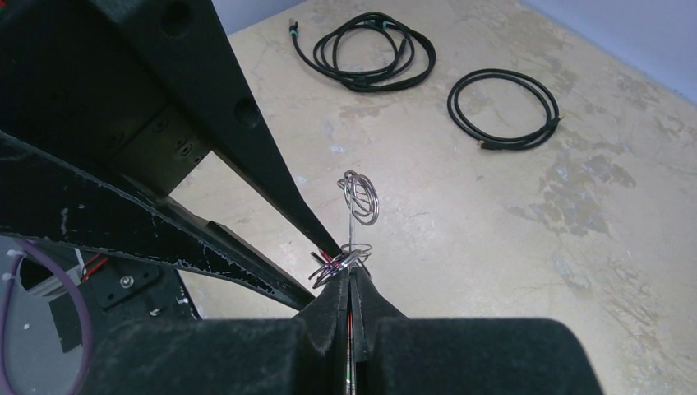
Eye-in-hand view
1. Under 0.2 m from the camera, the spot at pixel column 596, row 137?
A) Yes
B) No
B) No
2. Under 0.22 m from the camera, the spot at pixel column 679, row 299?
A) Yes
B) No
B) No
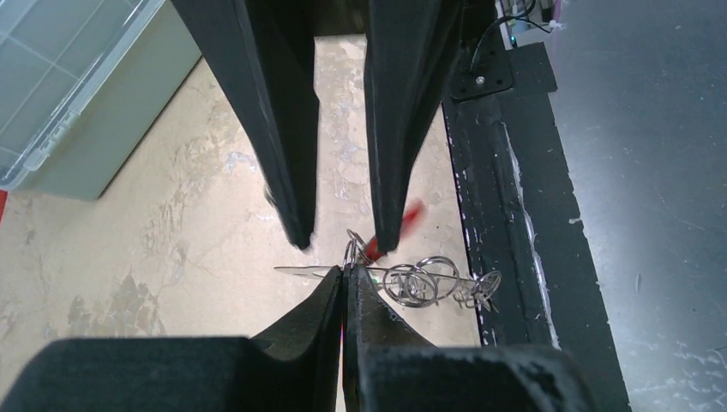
3. Under 1 m from the camera, the spot at pixel column 64, row 251?
A) No
B) Yes
B) Yes
4. Under 1 m from the camera, the spot at pixel column 132, row 249?
A) No
B) Yes
B) Yes
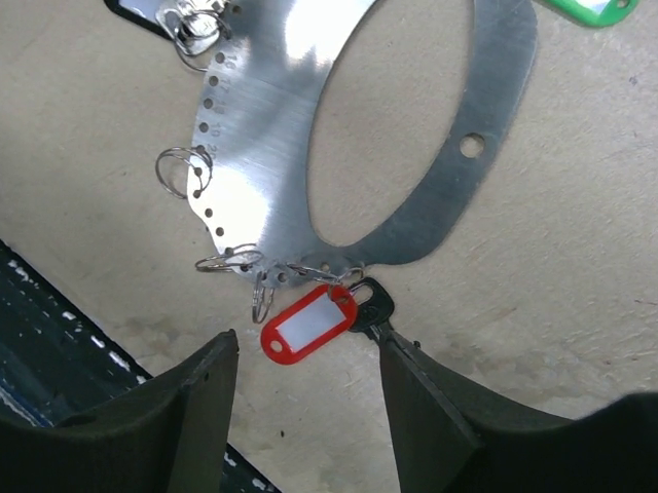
5. Under 0.091 m from the camera, the spot at pixel column 362, row 59?
A) Yes
B) No
B) No
6. Under 0.094 m from the camera, the spot at pixel column 334, row 393?
A) Yes
B) No
B) No
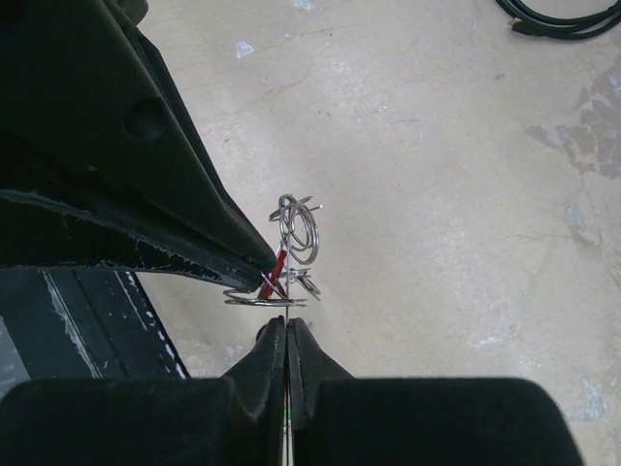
7. Under 0.2 m from the camera, the spot at pixel column 420, row 98?
A) No
B) Yes
A) No
8. Under 0.2 m from the camera, the spot at pixel column 380, row 301?
A) No
B) Yes
A) No
